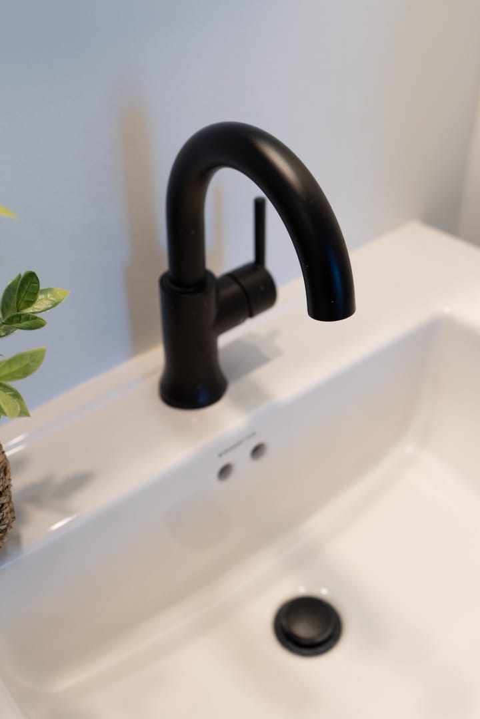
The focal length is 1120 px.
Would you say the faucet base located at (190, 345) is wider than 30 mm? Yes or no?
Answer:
yes
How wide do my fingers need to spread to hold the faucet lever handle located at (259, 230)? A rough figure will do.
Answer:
8 mm
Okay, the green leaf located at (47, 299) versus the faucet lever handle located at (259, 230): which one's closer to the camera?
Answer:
the green leaf
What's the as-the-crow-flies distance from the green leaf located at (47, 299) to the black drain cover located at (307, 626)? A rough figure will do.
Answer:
384 mm
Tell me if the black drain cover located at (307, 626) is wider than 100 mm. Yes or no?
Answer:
no
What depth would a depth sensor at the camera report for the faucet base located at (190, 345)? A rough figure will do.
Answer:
946 mm
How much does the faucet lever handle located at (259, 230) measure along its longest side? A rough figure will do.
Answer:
59 mm
